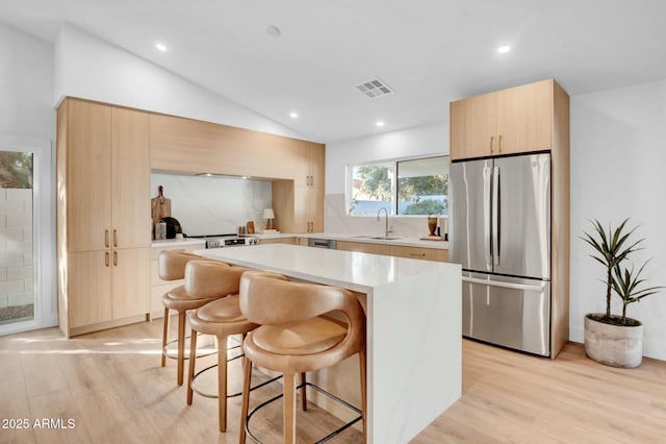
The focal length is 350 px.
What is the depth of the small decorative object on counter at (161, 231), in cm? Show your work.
Opposite edges: (160, 219), (160, 240)
Actual size ≈ 25.5 cm
Size in the image = 240 - 219 = 21 px
Depth = focal length × actual size / size in the image = 350 × 25.5 / 21 = 425.0 cm
